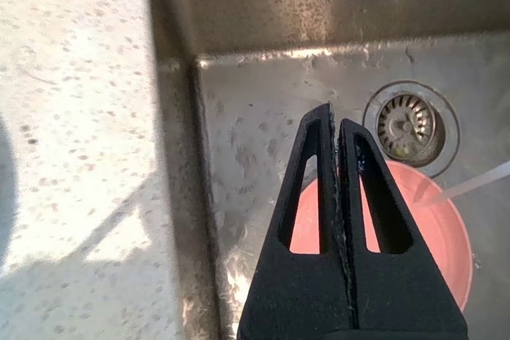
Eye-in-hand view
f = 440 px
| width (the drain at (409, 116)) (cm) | 11.4 |
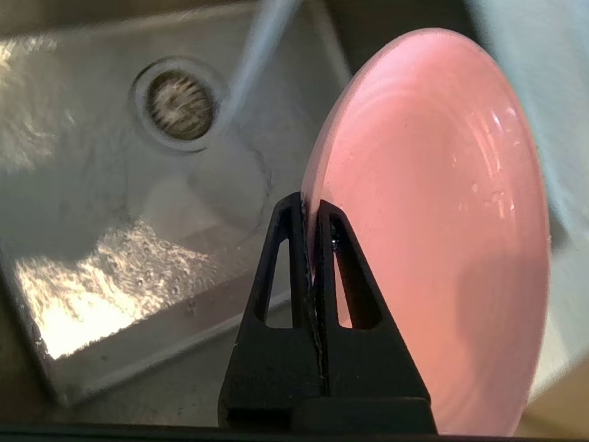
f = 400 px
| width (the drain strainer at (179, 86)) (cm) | 10.4 |
